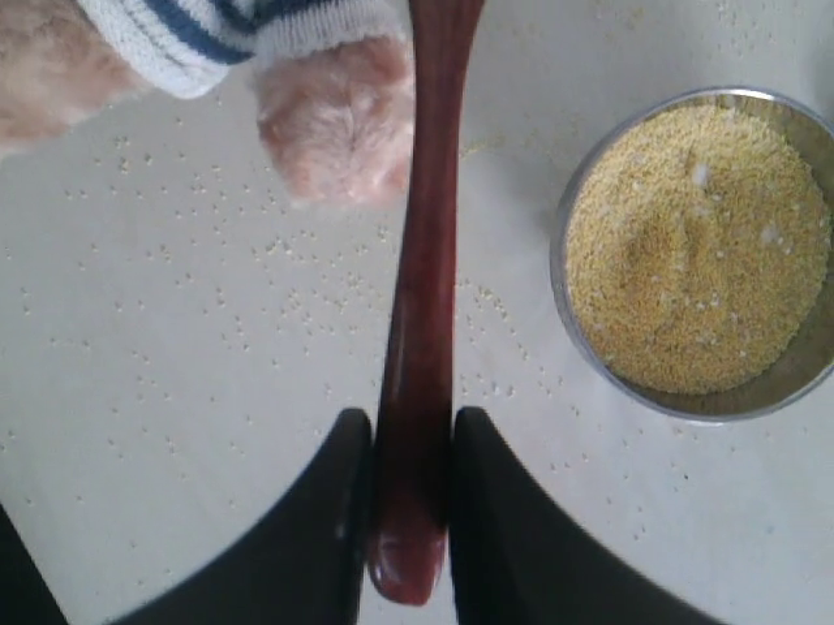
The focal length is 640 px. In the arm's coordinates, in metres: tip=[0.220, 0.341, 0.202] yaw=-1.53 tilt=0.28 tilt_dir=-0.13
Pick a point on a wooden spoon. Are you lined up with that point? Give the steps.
Wooden spoon: at (409, 511)
Where the gripper would land: (411, 455)
Error right in the image ≈ -0.001 m
Error up in the image ≈ -0.003 m
Image right, in the arm's axes = (cos(yaw), sin(yaw)) = (cos(-1.53), sin(-1.53)) = (0.041, -0.999)
Image up, in the arm's axes = (-sin(yaw), cos(yaw)) = (0.999, 0.041)
Move = error right × image right + error up × image up = -0.001 × (0.041, -0.999) + (-0.003) × (0.999, 0.041) = (-0.003, 0.001) m
Goal = tip + move = (0.220, 0.341) + (-0.003, 0.001) = (0.217, 0.342) m
Length of the move = √((-0.003)² + 0.001²) = 0.003 m
Lined up (within 0.02 m)? 0.003 < 0.02, so yes
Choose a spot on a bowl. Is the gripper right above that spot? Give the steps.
Bowl: at (803, 365)
Where the gripper would land: (411, 455)
Error right in the image ≈ 0.181 m
Error up in the image ≈ -0.012 m (measured parallel to the ground, though from here the point appears above the landing spot)
Image right, in the arm's axes = (cos(yaw), sin(yaw)) = (cos(-1.53), sin(-1.53)) = (0.041, -0.999)
Image up, in the arm's axes = (-sin(yaw), cos(yaw)) = (0.999, 0.041)
Move = error right × image right + error up × image up = 0.181 × (0.041, -0.999) + (-0.012) × (0.999, 0.041) = (-0.005, -0.181) m
Goal = tip + move = (0.220, 0.341) + (-0.005, -0.181) = (0.215, 0.160) m
Length of the move = √((-0.005)² + (-0.181)²) = 0.181 m
Lined up (within 0.02 m)? 0.181 ≥ 0.02, so no
